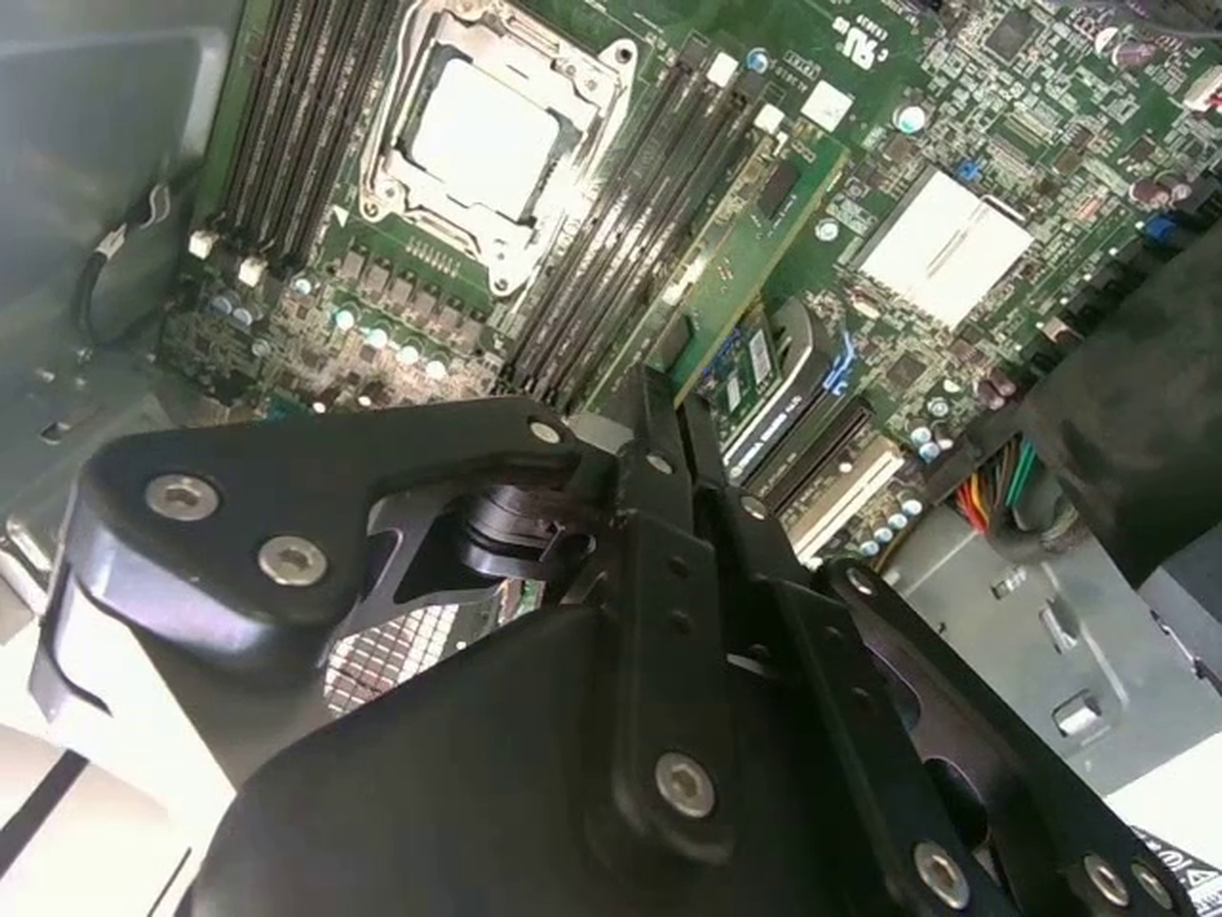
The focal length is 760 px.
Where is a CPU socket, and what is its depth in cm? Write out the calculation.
Pixel: (499, 119)
Endpoints: (378, 109), (591, 177)
Size in the image = √((591 - 378)² + (177 - 109)²) = 224 px
True size ≈ 7.8 cm
Distance = focal length × true size / size in the image = 760 × 7.8 / 224 = 26.5 cm
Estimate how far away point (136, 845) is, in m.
1.557
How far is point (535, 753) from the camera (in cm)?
7.1
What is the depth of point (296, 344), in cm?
32.2
